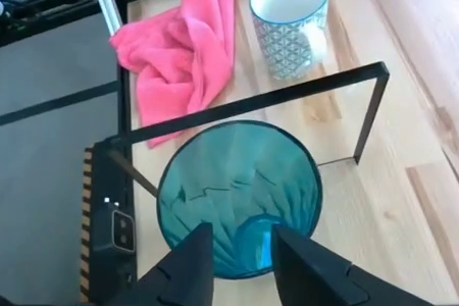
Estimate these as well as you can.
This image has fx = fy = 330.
Please estimate the fingertips' distance from the mug at [283, 17].
About 0.339 meters

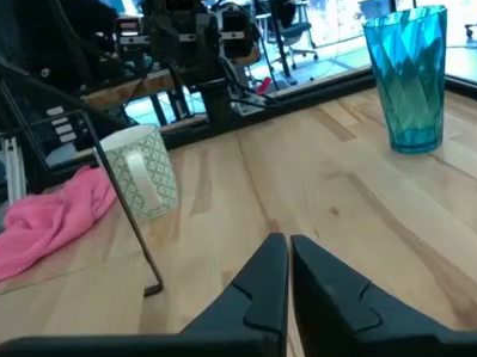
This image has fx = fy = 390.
Please estimate the fingertips' distance from the white handle at [135, 160].
About 0.370 meters

